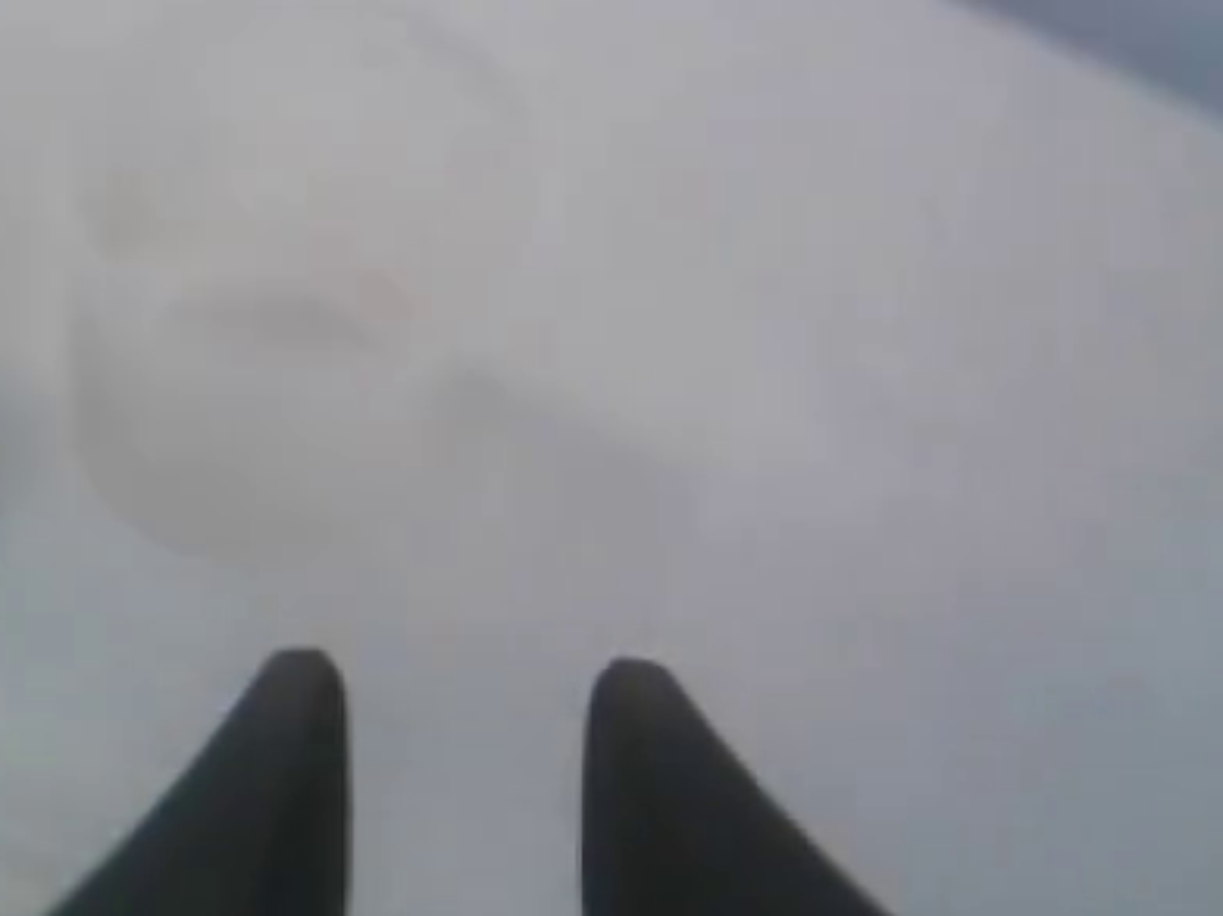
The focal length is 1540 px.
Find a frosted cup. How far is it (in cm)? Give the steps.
Position in the image: (308, 173)
Edge pixels: (77, 272), (502, 281)
Size in pixels = sqrt((502 - 77)^2 + (281 - 272)^2) = 425 px
Physical size ≈ 12.5 cm
Distance = focal length * physical size / size in pixels = 1540 * 12.5 / 425 = 45.3 cm
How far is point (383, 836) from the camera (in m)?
0.380
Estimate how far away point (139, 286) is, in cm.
44.3
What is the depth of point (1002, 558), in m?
0.455
